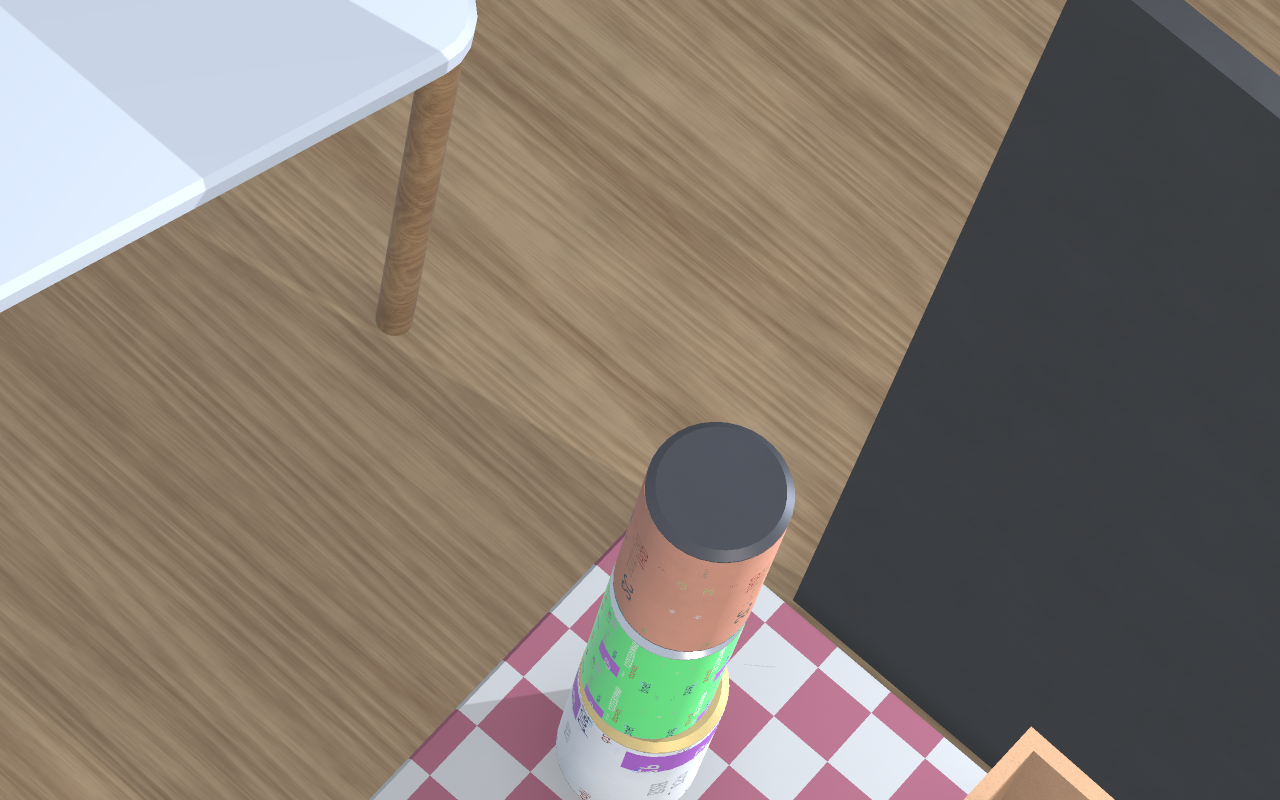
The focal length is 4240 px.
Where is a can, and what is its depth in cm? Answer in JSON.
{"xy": [702, 536], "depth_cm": 182.9}
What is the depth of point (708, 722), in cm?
205.7
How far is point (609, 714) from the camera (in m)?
2.033
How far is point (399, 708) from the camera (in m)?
3.023
